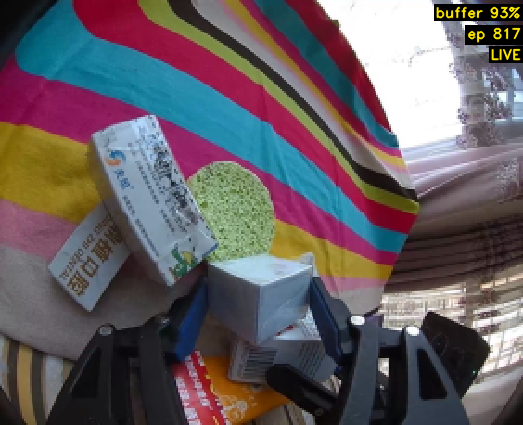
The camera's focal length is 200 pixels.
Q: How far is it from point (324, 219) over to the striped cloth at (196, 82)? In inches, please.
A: 8.9 inches
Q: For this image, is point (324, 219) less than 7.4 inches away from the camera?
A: no
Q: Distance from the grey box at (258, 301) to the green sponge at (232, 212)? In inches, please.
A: 2.8 inches
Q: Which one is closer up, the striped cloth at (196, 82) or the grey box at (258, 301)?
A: the grey box
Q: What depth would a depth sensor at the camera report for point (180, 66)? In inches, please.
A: 5.2 inches
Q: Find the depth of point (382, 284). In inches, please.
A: 20.6 inches
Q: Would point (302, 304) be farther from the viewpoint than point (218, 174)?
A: no
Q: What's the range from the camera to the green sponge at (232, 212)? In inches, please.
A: 5.3 inches
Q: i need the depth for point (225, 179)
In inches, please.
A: 5.3 inches
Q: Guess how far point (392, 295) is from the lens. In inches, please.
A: 41.4 inches
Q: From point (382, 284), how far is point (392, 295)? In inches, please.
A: 30.5 inches
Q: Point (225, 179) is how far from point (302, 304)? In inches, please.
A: 3.7 inches
